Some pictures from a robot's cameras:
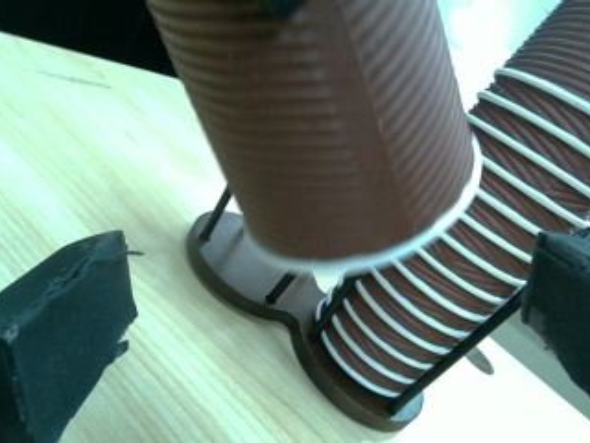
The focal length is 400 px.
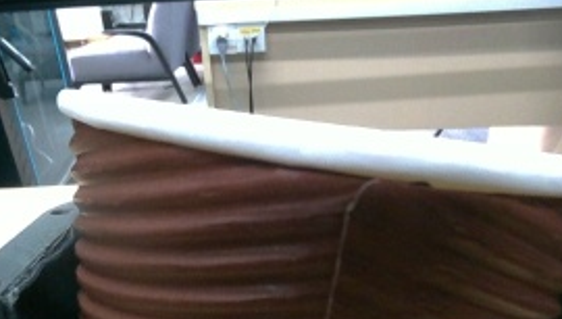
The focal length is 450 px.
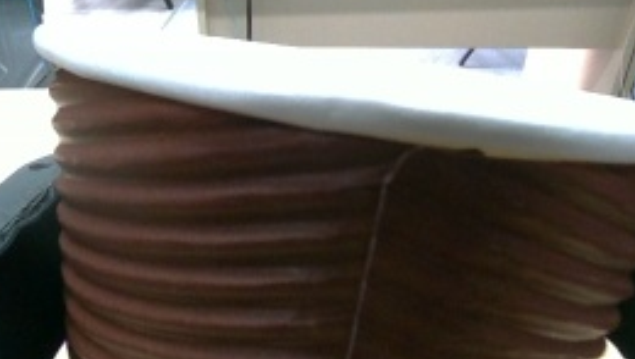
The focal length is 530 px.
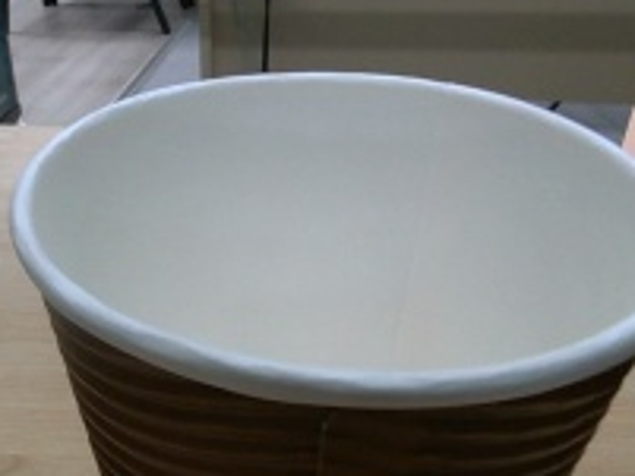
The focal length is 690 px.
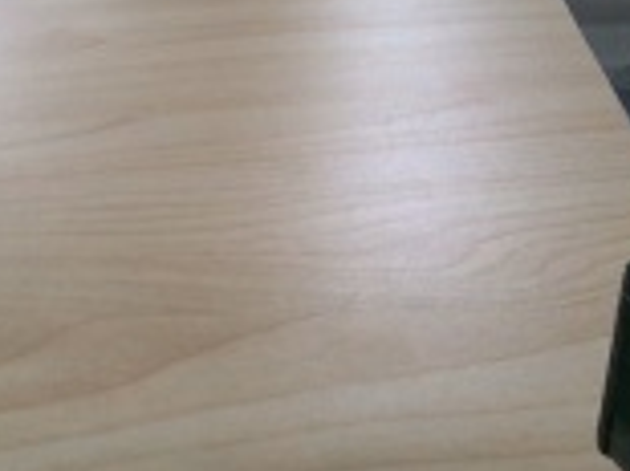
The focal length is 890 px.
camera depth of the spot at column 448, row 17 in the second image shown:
1351 mm.
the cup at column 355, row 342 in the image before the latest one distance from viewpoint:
145 mm.
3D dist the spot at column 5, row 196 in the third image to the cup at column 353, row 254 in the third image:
52 mm.
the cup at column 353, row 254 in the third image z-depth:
57 mm.
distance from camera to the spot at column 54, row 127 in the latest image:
281 mm.
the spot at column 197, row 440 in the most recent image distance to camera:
177 mm.
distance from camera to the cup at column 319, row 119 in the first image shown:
81 mm.
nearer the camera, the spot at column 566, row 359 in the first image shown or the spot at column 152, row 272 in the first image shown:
The spot at column 566, row 359 in the first image shown.
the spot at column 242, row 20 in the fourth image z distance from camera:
1381 mm.
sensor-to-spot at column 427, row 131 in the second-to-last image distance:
130 mm.
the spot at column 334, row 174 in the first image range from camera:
89 mm.
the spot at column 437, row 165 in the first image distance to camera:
96 mm.
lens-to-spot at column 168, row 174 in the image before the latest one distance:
122 mm.
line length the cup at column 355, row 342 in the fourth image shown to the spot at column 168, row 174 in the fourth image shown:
53 mm.
